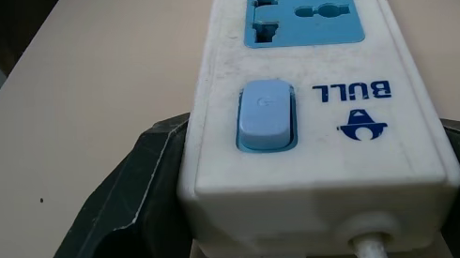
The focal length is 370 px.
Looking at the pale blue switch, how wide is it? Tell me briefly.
Looks like 1.0 centimeters.
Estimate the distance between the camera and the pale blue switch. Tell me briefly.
Roughly 7.4 centimeters.
